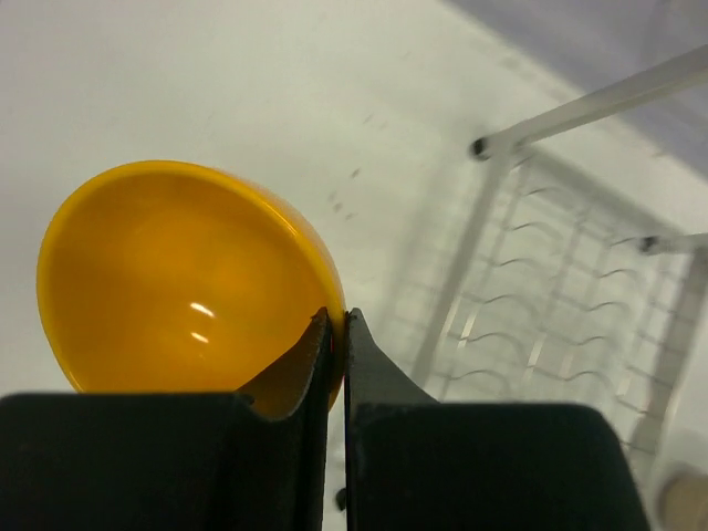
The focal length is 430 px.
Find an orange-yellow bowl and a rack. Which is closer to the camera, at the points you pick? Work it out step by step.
Orange-yellow bowl: at (183, 277), depth ≈ 18.4 cm
Rack: at (566, 281), depth ≈ 43.5 cm
Comparison: 18.4 < 43.5
Closer to the camera: orange-yellow bowl
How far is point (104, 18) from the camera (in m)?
0.349
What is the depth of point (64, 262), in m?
0.151
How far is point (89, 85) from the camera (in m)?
0.347
